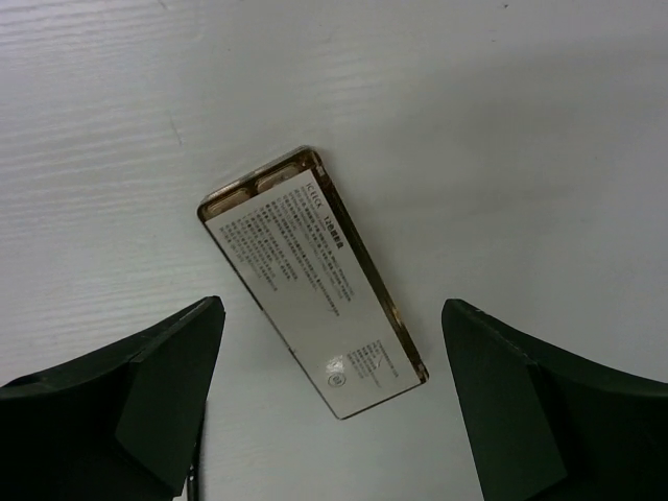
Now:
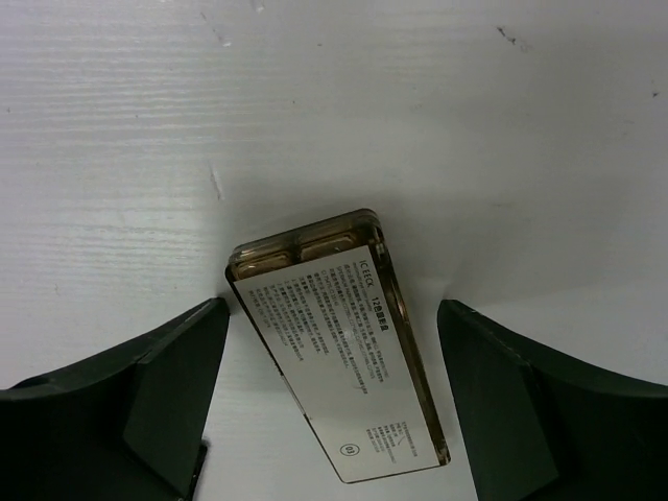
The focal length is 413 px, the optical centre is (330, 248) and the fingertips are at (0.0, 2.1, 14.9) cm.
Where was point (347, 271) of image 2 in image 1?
[297, 196]
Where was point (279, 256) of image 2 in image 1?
[239, 192]
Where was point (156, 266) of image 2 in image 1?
[138, 221]
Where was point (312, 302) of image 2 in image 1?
[274, 230]
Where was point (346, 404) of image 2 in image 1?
[323, 330]
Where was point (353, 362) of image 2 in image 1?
[320, 285]
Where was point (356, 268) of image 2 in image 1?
[304, 192]
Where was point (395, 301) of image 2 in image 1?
[343, 217]
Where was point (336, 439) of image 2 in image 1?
[322, 371]
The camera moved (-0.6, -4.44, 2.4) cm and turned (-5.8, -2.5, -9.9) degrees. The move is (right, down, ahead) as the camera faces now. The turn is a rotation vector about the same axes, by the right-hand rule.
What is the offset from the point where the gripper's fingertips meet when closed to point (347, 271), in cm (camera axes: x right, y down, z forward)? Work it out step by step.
In image 1: (297, 196)
Lens distortion: small
Corrected for the turn = (297, 196) rotated by (5.8, 2.5, 9.9) degrees = (328, 150)
Parallax in y = 150 - 271 = -121 px
Pixels from centre = 150 - 248 = -98 px
Depth = (focal length * move down - pixels from centre * move ahead) / parallax = (413 * (-4.44) - (-98) * 2.4) / (-121) = (-1833.72 - (-235.2)) / (-121) = -1598.52 / (-121) = 13.2 cm
Right of the camera = (x - centre x) * depth / focal length = (347 - 330) * 13.2 / 413 = 0.5 cm
Down from the camera = (y - centre y) * depth / focal length = (271 - 248) * 13.2 / 413 = 0.7 cm
Offset = (right, down, depth) - fingertips = (0.5, 0.7, 13.2) - (0.0, 2.1, 14.9) = (0.5, -1.4, -1.7) cm
Would the fingertips close on that exact spot? no
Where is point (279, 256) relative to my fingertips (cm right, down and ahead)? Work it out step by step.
In image 1: (239, 192)
Lens distortion: small
Corrected for the turn = (239, 192) rotated by (5.8, 2.5, 9.9) degrees = (271, 136)
Parallax in y = 136 - 256 = -120 px
Pixels from centre = 136 - 248 = -112 px
Depth = (focal length * move down - pixels from centre * move ahead) / parallax = (413 * (-4.44) - (-112) * 2.4) / (-120) = (-1833.72 - (-268.8)) / (-120) = -1564.92 / (-120) = 13.0 cm
Right of the camera = (x - centre x) * depth / focal length = (279 - 330) * 13.0 / 413 = -1.6 cm
Down from the camera = (y - centre y) * depth / focal length = (256 - 248) * 13.0 / 413 = 0.3 cm
Offset = (right, down, depth) - fingertips = (-1.6, 0.3, 13.0) - (0.0, 2.1, 14.9) = (-1.6, -1.8, -1.9) cm
Would the fingertips close on that exact spot? no
